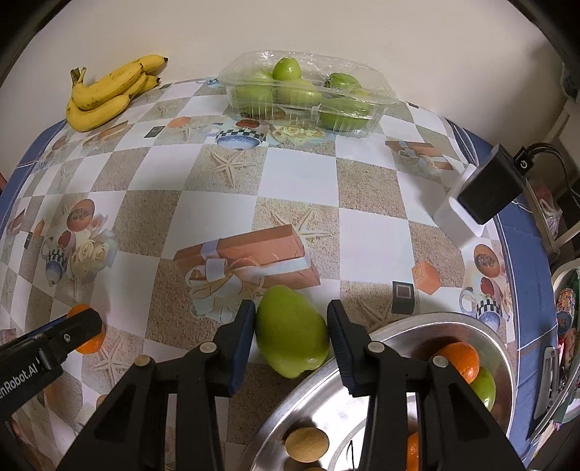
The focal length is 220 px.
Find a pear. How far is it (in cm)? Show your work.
Position in the image: (290, 329)
Edge pixels: (259, 349), (318, 312)
Apparent size = √((318 - 259)² + (349 - 312)²) = 70 px
Actual size ≈ 3.6 cm
Depth = focal length × actual size / apparent size = 220 × 3.6 / 70 = 11.3 cm
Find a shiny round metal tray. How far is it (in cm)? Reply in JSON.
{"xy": [321, 403], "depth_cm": 10.9}
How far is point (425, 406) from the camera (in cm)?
5.1
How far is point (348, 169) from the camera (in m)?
0.194
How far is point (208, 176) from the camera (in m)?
0.178
